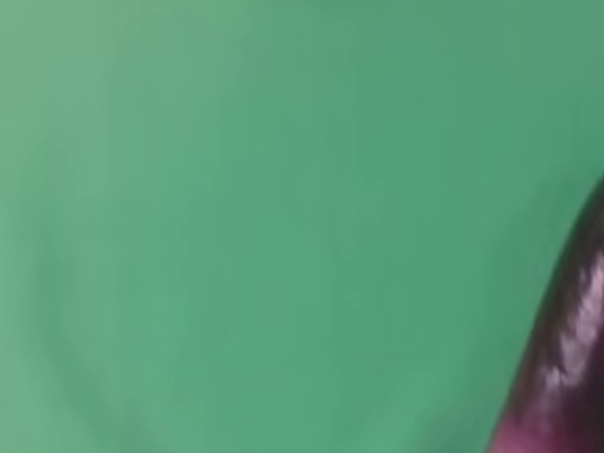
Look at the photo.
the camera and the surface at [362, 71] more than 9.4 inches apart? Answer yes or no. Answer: Yes
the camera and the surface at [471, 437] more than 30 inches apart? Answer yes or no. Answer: No
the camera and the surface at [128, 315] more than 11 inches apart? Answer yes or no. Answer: Yes
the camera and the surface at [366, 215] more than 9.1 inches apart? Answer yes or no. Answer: Yes
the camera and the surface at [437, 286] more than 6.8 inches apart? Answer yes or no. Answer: Yes
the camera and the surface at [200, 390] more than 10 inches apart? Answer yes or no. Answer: Yes
